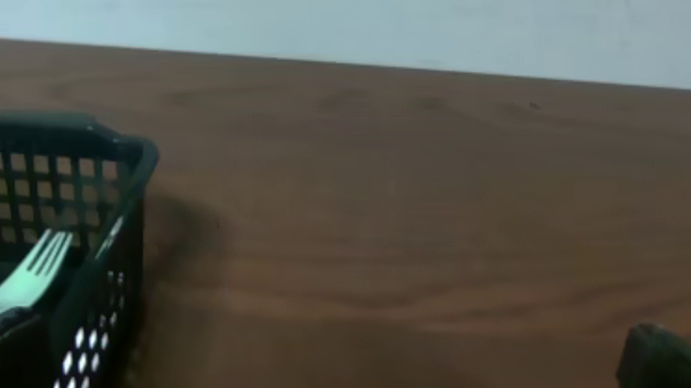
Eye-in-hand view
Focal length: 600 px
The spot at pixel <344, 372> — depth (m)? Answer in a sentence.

Looking through the camera, the spot at pixel <344, 372> is about 0.305 metres away.

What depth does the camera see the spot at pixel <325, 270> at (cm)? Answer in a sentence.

The camera is separated from the spot at pixel <325, 270> by 36.2 centimetres.

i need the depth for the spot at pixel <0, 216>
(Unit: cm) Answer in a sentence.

In camera coordinates, the spot at pixel <0, 216> has a depth of 32.3 centimetres.

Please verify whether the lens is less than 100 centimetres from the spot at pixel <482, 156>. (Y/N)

Y.

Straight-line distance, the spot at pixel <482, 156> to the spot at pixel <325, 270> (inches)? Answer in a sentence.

The direct distance between the spot at pixel <482, 156> and the spot at pixel <325, 270> works out to 7.3 inches.

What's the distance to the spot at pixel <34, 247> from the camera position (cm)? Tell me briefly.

The depth of the spot at pixel <34, 247> is 32.8 centimetres.

